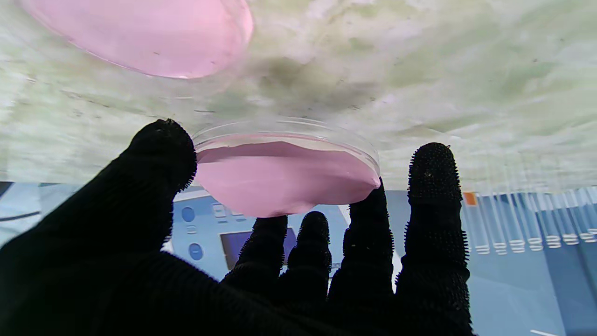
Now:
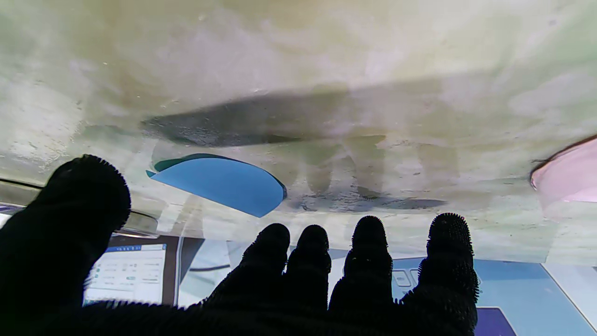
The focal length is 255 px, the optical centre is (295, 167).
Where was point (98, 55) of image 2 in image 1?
out of view
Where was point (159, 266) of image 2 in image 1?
out of view
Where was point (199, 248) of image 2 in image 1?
[4, 194]
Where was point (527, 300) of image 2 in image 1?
hidden
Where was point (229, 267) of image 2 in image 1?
[40, 211]
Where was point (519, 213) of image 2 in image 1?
[159, 101]
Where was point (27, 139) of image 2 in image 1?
out of view
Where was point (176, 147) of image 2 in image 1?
out of view
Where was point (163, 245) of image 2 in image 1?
out of view
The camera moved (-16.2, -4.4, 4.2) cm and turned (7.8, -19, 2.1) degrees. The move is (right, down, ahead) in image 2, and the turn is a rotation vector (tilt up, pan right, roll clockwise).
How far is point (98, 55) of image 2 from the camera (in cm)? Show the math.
Match in image 1: out of view, so can't triangulate
Depth by eye: about 7.0 cm
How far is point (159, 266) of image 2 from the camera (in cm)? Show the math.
Match in image 1: out of view, so can't triangulate
Depth by eye: about 62.6 cm
